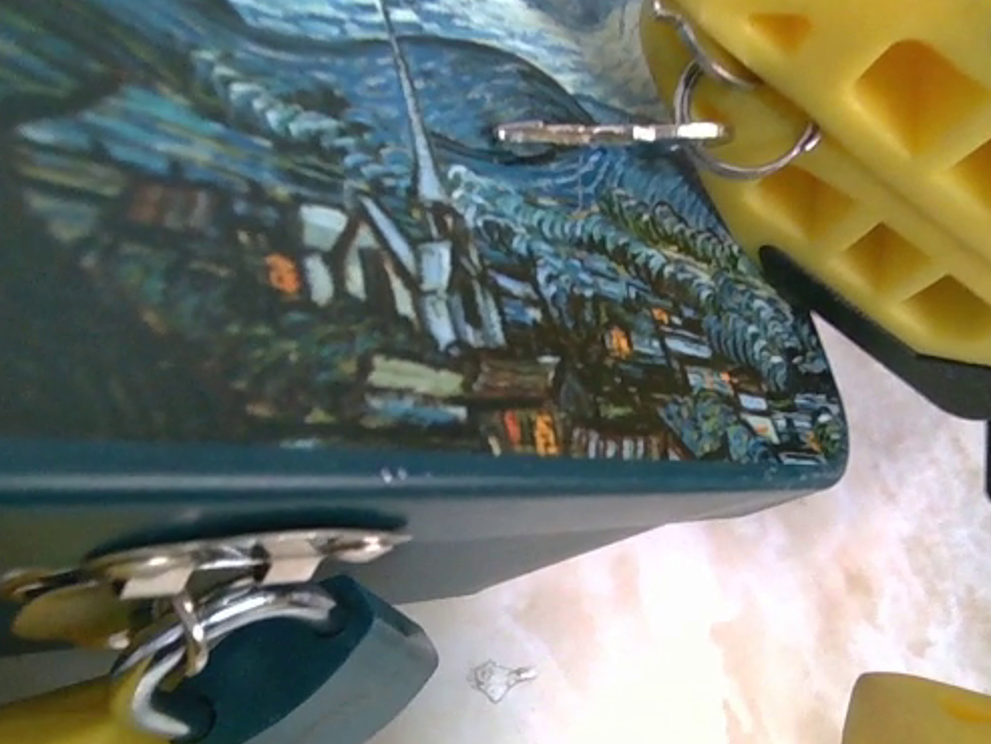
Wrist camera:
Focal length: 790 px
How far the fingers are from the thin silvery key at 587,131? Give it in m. 0.066
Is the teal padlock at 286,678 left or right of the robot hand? left
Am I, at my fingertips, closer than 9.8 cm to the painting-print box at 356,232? Yes.
